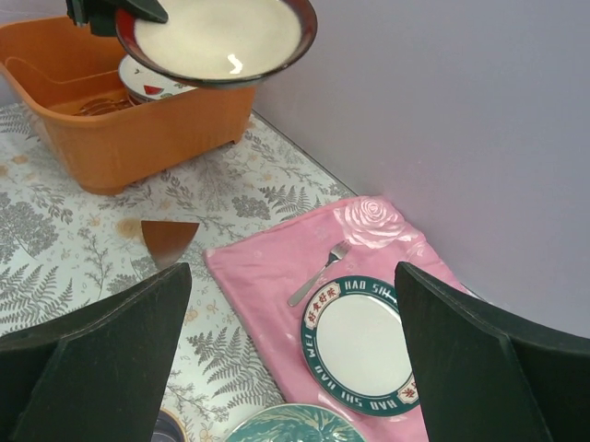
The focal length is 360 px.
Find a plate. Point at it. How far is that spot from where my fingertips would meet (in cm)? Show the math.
Where the fingertips would meet: pixel (291, 271), depth ≈ 14.9 cm
Plate: pixel (353, 343), depth ≈ 51.1 cm
Ahead = object depth - fingertip depth = 51.1 - 14.9 = 36.2 cm
Right of the fingertips ≈ 8.4 cm
Down from the fingertips ≈ 14.8 cm
Total distance = sqrt(ahead^2 + right^2 + down^2) = sqrt(36.2^2 + 8.4^2 + 14.8^2) = 40.0 cm
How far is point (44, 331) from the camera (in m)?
0.078
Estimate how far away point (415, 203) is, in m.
0.651
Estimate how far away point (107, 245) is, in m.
0.534
